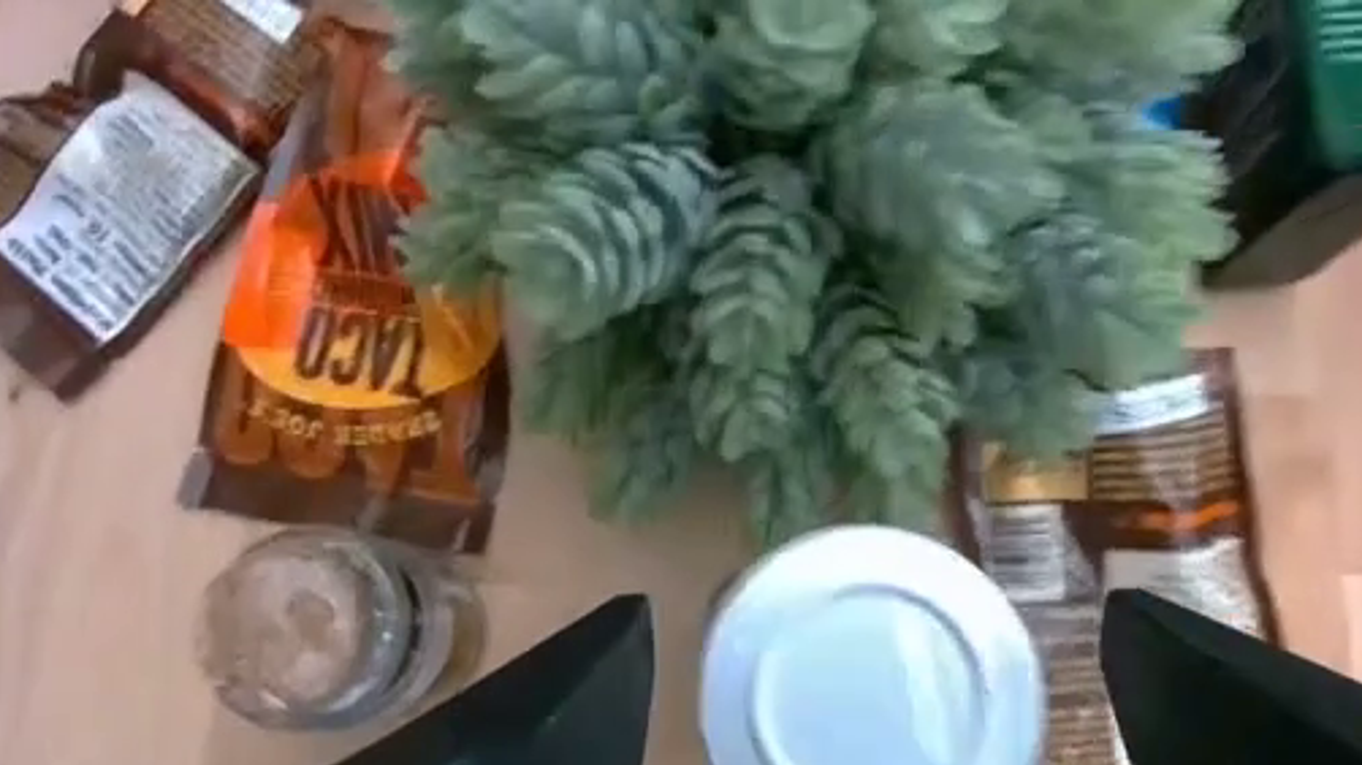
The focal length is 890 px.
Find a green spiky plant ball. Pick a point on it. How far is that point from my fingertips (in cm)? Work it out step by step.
Where the fingertips would meet: at (869, 641), depth ≈ 10.9 cm
Green spiky plant ball: at (804, 188), depth ≈ 12.3 cm
Forward = object depth − fingertip depth = 12.3 − 10.9 = 1.4 cm
Right of the fingertips ≈ -0.8 cm
Down from the fingertips ≈ -6.0 cm
Total distance = √(forward² + right² + down²) = √(1.4² + (-0.8)² + (-6.0)²) = 6.2 cm
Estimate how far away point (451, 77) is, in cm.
11.9
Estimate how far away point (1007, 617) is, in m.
0.117
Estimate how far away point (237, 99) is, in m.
0.231
